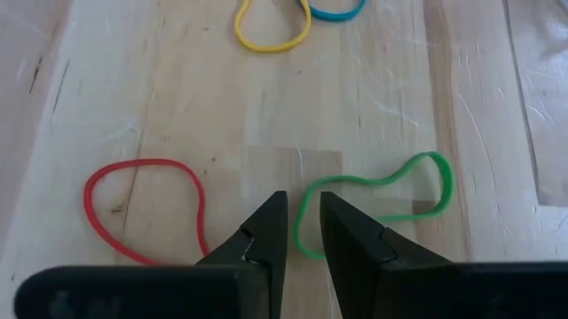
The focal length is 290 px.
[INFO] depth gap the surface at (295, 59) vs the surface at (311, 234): 0.020 m.
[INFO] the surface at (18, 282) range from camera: 0.109 m.
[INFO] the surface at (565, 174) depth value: 0.129 m.
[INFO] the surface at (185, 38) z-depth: 0.139 m.
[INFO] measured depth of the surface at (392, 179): 0.124 m.
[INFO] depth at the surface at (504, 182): 0.127 m.
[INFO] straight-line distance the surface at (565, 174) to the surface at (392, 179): 0.081 m.
